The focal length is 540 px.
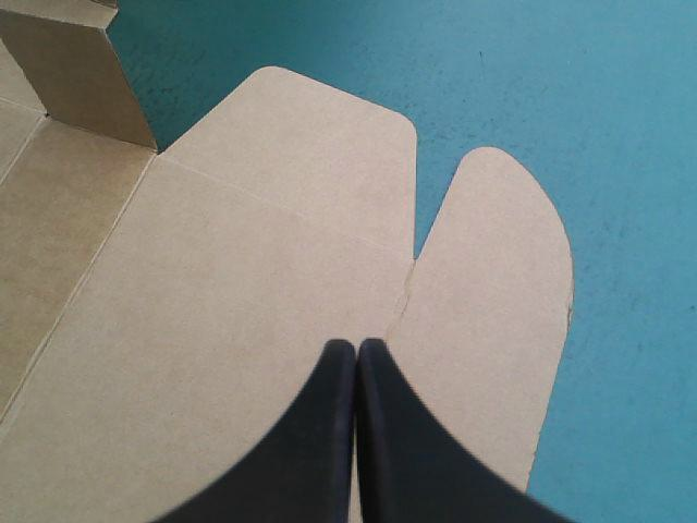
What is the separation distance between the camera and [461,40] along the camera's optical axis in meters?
0.403

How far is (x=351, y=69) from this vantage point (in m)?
0.396

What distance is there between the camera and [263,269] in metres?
0.343

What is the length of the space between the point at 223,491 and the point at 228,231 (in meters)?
0.295

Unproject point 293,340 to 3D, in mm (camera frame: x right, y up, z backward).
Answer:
(-33, -63, -326)

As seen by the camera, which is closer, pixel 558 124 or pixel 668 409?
pixel 668 409

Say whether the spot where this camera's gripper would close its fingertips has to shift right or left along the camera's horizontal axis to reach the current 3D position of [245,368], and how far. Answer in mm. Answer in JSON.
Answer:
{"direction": "left", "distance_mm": 62}

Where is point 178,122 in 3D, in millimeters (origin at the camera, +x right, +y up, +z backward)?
(-120, 80, -382)

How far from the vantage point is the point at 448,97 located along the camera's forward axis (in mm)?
387

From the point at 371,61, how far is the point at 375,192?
0.106 m

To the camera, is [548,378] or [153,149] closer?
[548,378]

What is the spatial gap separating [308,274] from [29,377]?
17.4cm

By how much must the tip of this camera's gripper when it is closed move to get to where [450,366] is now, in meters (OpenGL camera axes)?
(0.060, -0.046, -0.200)

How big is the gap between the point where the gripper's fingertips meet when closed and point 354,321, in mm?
209

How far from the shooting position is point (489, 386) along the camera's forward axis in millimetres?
319

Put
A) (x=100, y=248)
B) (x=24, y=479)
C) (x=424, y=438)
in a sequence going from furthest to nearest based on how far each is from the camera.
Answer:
(x=100, y=248) → (x=24, y=479) → (x=424, y=438)

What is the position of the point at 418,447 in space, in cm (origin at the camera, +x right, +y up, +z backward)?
(1.0, -3.0, -7.7)

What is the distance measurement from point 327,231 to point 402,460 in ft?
0.925

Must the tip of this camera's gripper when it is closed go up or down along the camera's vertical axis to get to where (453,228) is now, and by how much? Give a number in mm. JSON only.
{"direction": "up", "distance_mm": 38}

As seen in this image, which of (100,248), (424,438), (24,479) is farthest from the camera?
(100,248)

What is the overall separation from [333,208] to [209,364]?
0.125 metres

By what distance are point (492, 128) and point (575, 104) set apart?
0.062 metres

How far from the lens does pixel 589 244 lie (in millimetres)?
348

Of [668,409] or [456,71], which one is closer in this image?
[668,409]

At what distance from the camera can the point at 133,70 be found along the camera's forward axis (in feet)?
1.300

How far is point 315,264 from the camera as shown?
1.128 feet

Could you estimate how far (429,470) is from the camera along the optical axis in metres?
0.071
